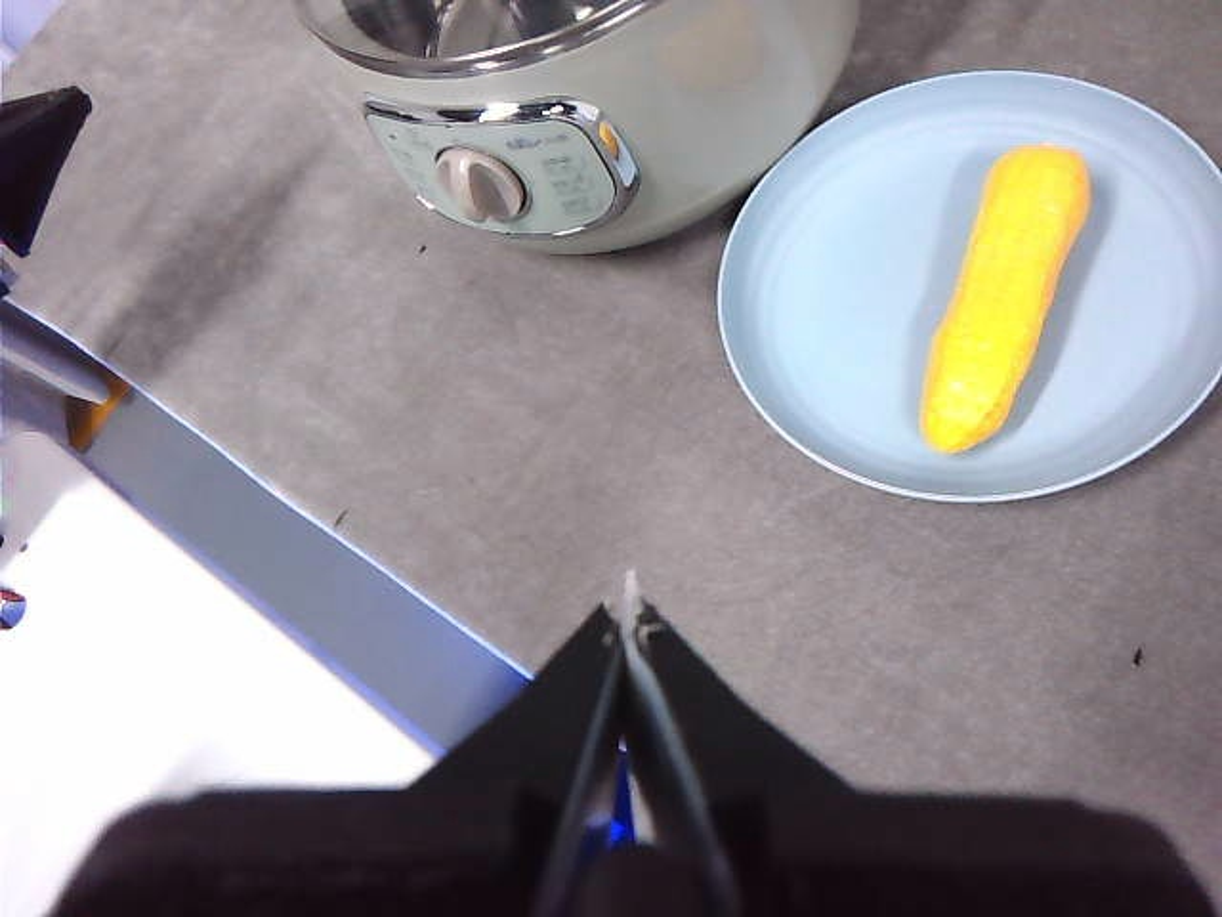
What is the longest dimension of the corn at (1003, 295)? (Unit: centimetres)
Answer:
13cm.
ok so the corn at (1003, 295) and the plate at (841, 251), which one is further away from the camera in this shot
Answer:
The plate.
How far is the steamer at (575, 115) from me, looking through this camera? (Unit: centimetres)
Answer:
33cm.
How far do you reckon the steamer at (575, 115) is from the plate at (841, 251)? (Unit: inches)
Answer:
5in.
